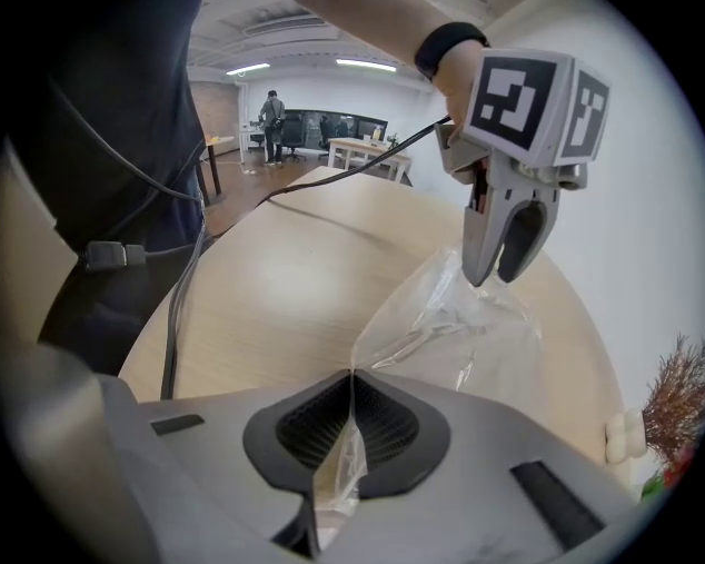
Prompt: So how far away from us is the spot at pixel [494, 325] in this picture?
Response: Roughly 15.7 centimetres

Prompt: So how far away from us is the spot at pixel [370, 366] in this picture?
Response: Roughly 12.4 centimetres

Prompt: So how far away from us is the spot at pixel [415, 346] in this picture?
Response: Roughly 13.6 centimetres

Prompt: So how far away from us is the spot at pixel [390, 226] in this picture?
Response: Roughly 26.3 centimetres

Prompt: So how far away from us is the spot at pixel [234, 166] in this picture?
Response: Roughly 254.6 centimetres

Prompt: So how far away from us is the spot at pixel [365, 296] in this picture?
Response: Roughly 15.8 centimetres

